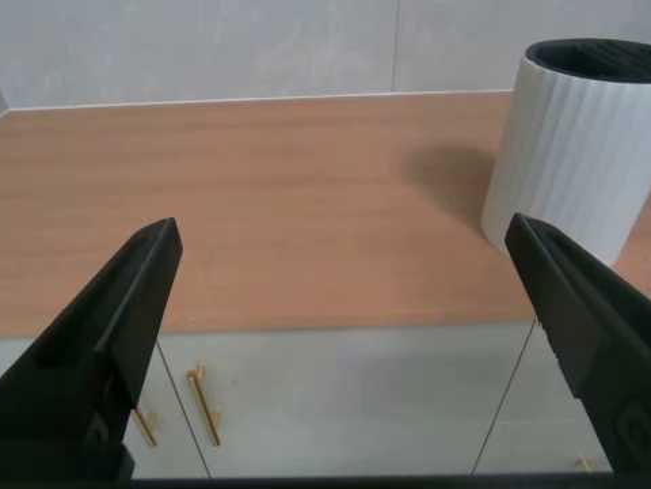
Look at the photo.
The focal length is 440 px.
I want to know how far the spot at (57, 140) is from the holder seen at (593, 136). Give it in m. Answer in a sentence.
The actual distance between the spot at (57, 140) and the holder seen at (593, 136) is close to 0.810 metres.
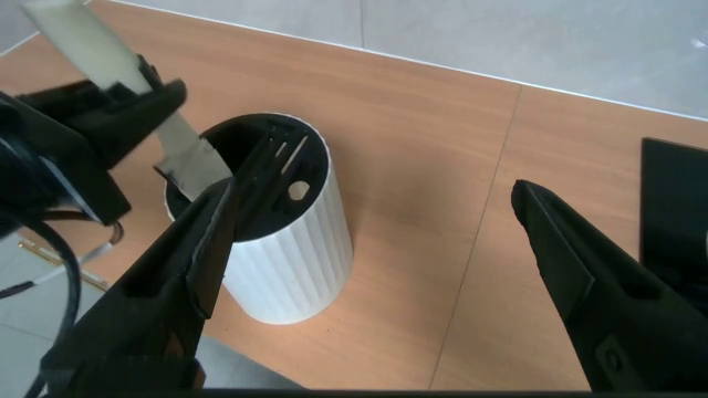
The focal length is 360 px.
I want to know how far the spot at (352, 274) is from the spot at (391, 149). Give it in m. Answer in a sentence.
The actual distance between the spot at (352, 274) and the spot at (391, 149) is close to 0.235 metres.
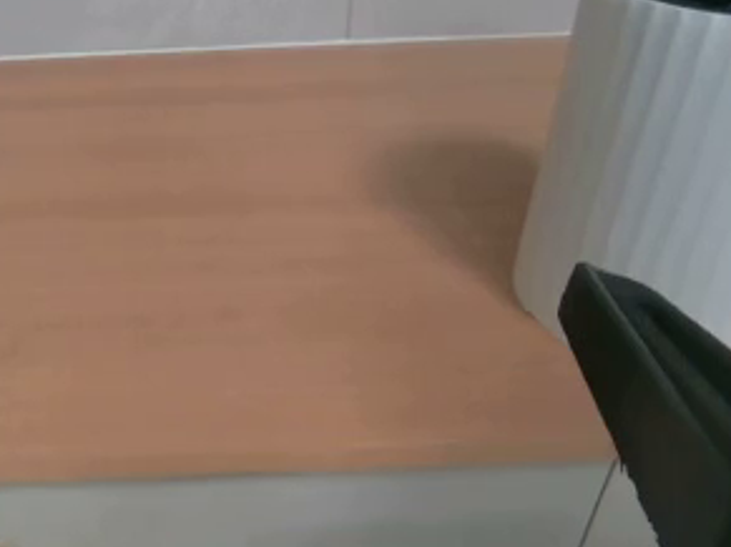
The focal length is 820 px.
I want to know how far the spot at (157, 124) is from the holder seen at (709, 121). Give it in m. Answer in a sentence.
The actual distance between the spot at (157, 124) and the holder seen at (709, 121) is close to 0.485 metres.
